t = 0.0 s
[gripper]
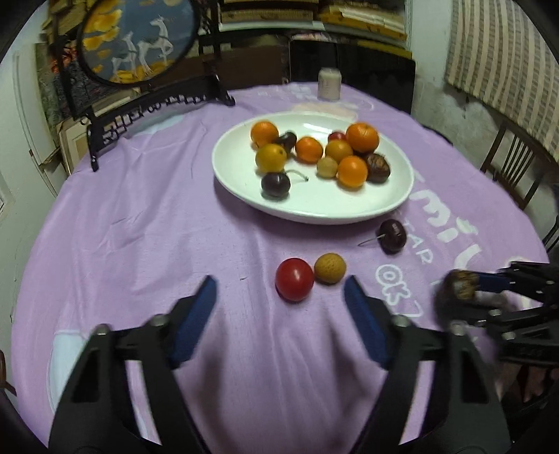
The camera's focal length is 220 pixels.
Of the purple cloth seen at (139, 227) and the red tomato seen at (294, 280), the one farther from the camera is the purple cloth.
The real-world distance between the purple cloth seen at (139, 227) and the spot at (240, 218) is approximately 119 millimeters.
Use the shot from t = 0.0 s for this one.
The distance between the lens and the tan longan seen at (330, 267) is 159 millimeters.
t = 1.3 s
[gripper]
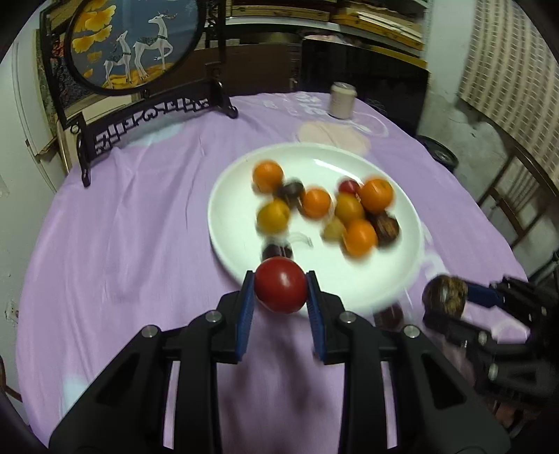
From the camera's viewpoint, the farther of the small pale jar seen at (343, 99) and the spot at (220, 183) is the small pale jar seen at (343, 99).
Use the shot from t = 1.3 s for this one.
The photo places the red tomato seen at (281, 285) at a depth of 105 millimeters.
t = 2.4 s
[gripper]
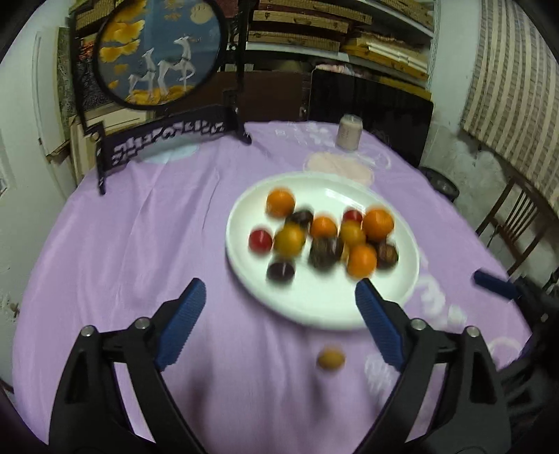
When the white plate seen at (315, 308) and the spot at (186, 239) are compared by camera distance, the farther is the spot at (186, 239).
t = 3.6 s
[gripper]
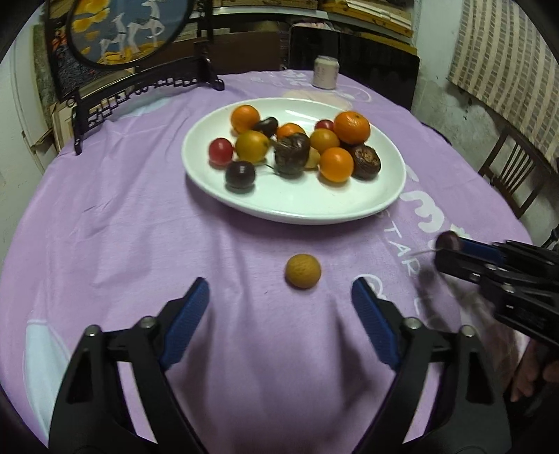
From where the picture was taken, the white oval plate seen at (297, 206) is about 195 millimeters away.
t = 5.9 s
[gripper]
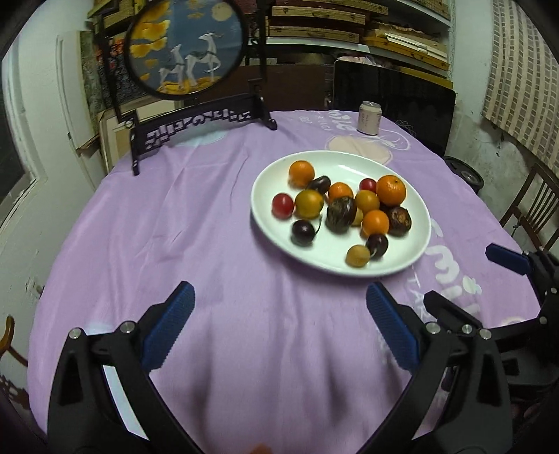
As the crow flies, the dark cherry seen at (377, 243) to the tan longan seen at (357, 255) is 29 millimeters.
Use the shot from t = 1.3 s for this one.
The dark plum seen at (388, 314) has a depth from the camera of 172 millimeters.
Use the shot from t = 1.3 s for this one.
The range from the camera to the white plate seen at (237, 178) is 269 millimeters.
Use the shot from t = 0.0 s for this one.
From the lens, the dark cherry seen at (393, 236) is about 176 millimeters away.
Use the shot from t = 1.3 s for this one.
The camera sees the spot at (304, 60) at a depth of 893 millimeters.
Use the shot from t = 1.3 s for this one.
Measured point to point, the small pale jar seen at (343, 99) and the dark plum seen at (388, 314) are 477 millimeters apart.
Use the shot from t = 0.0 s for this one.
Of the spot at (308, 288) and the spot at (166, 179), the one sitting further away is the spot at (166, 179).
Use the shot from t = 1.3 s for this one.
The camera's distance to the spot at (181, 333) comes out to 69 millimeters.
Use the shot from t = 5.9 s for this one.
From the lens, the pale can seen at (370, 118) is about 500 millimeters away.
